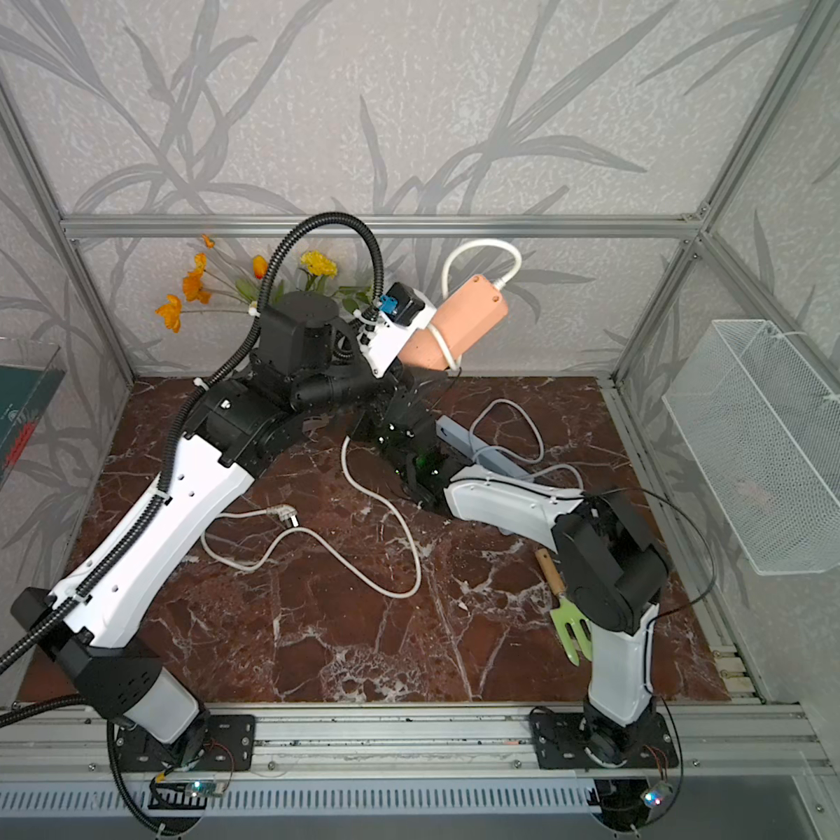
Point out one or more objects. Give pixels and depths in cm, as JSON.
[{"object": "white wire mesh basket", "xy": [808, 497], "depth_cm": 62.3}]
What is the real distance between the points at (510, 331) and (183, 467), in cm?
93.1
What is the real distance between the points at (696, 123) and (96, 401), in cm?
124.7
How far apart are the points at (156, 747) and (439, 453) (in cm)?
55.3
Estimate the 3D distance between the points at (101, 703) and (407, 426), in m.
0.446
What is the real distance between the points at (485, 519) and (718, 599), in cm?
60.7
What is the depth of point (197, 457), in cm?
44.6
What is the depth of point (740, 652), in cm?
87.2
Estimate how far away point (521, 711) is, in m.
0.801
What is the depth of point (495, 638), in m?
0.848
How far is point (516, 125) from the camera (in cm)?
85.1
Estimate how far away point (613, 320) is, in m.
1.162
